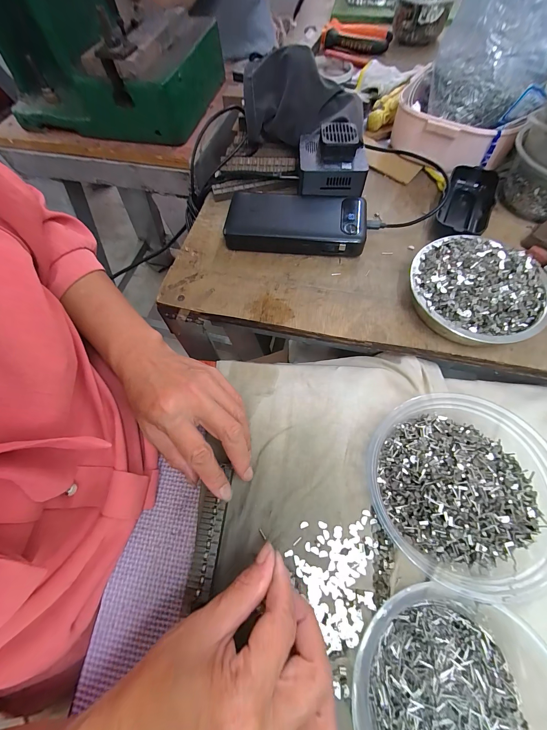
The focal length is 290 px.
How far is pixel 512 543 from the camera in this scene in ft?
0.661

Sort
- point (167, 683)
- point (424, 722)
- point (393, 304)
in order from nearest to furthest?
1. point (167, 683)
2. point (424, 722)
3. point (393, 304)

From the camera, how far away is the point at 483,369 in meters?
0.316

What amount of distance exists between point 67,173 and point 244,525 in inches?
27.29

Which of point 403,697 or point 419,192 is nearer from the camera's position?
point 403,697

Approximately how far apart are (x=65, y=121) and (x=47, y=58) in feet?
0.254

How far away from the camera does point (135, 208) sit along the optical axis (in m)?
0.979

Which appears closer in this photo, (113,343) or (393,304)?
(113,343)

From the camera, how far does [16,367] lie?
16.1 centimetres

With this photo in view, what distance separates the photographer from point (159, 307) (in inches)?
12.46

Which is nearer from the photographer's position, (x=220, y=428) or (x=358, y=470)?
(x=220, y=428)

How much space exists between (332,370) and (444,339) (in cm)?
10.9

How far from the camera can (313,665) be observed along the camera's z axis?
6.07 inches

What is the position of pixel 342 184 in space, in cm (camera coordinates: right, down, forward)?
(7.8, -20.6, 32.7)

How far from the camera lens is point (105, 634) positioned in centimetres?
21.1

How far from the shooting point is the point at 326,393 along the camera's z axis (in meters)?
0.284

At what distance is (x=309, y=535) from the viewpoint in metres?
0.231

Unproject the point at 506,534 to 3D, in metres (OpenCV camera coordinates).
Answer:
(0.164, 0.119, 0.202)

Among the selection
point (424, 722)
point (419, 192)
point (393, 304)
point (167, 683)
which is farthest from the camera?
point (419, 192)

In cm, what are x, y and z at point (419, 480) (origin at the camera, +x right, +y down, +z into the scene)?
(10.9, 8.6, 21.4)

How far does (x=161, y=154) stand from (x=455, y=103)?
419mm

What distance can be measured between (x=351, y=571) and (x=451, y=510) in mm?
88

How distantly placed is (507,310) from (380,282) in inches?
4.53
